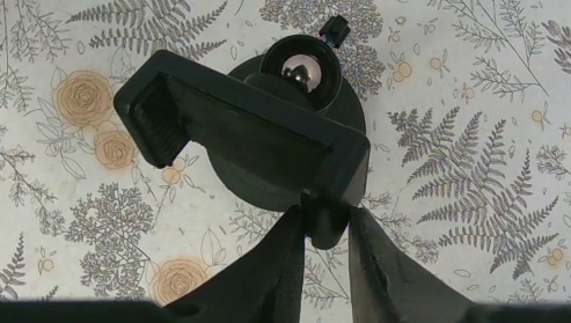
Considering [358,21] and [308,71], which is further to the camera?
[358,21]

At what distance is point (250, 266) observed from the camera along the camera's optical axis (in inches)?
3.83

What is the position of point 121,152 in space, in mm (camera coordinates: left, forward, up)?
(114, 360, 7)

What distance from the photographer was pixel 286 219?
0.427 ft

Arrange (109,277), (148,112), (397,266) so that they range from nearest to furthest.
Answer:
(397,266)
(148,112)
(109,277)

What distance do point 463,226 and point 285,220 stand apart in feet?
0.889

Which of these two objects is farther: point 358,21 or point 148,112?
point 358,21

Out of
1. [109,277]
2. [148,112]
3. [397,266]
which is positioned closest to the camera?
[397,266]

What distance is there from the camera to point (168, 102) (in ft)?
0.511

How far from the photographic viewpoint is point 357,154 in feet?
0.431

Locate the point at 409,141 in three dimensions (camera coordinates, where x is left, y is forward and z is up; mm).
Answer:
(-92, 364, 15)

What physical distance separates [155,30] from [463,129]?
0.235m

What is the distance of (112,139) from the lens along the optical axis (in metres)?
0.361

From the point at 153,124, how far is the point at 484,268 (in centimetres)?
29.4

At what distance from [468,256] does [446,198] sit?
46 millimetres

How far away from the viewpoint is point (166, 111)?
0.516ft

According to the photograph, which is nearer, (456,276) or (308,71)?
(308,71)

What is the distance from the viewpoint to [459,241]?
363mm

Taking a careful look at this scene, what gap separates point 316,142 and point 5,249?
0.306 m

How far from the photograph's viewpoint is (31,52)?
36.1 cm

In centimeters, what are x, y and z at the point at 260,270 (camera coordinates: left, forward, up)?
(0.5, 9.5, -2.0)

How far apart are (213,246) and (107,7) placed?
18.4 cm

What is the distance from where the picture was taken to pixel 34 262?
0.357 metres
